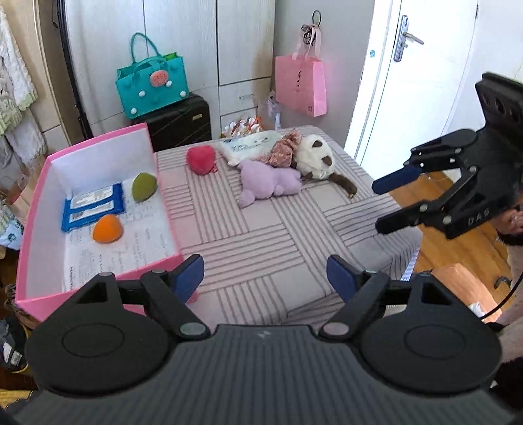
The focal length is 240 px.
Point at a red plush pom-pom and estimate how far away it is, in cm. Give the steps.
Location: (200, 157)
Edges: (199, 146), (203, 175)
Size in the image = sqrt((203 - 199)^2 + (175 - 146)^2) = 29 px
Actual size: about 5.5 cm
Distance = focal length * actual size / size in the image = 240 * 5.5 / 29 = 45.5 cm
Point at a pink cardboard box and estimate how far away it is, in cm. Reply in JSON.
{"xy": [57, 262], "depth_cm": 25.7}
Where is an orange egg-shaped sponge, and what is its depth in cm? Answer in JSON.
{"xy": [108, 230], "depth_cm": 30.6}
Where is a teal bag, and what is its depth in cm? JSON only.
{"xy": [149, 84], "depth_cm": 81.8}
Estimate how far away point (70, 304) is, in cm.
5.9
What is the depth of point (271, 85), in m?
1.35
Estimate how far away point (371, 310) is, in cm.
7.2
